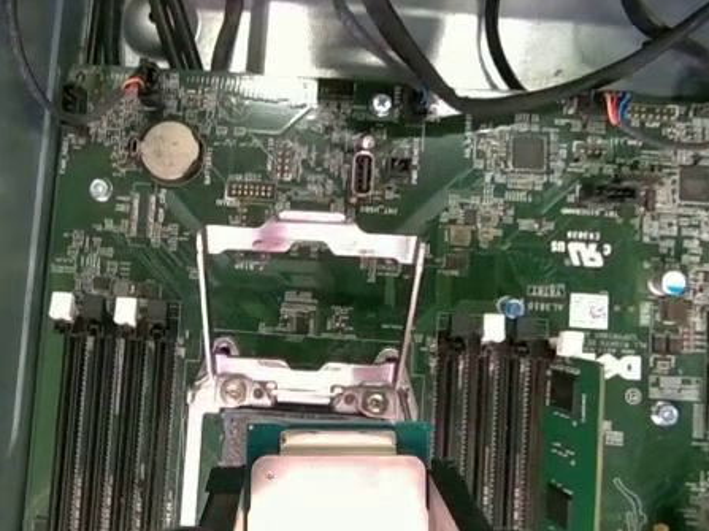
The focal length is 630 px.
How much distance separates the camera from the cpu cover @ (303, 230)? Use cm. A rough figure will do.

About 21 centimetres.

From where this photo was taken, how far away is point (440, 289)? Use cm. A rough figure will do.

About 22 centimetres.

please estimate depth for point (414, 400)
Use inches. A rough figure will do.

About 8 inches.

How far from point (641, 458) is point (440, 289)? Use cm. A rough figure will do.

About 9 centimetres.

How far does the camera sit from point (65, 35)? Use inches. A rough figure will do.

About 8 inches.

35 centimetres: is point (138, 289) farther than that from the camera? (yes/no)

No.

